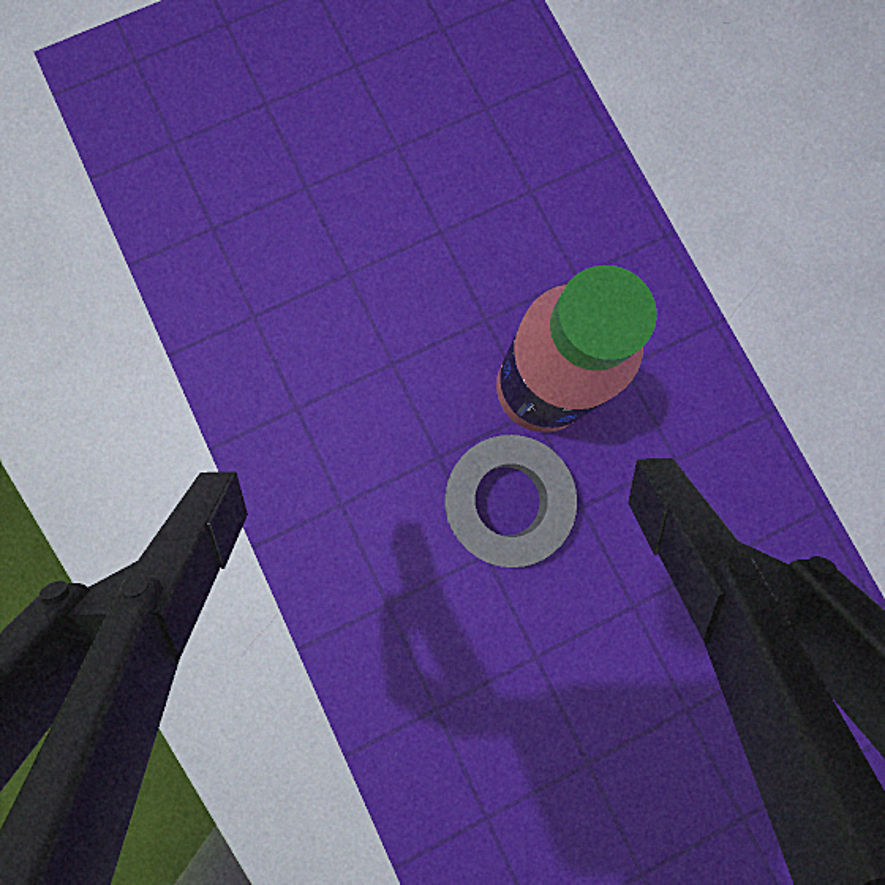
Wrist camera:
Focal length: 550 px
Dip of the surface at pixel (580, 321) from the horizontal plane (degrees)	0 deg
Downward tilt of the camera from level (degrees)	83 deg
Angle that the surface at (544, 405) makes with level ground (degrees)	90 deg
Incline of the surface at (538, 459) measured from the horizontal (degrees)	0 deg
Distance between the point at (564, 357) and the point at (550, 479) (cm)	8 cm
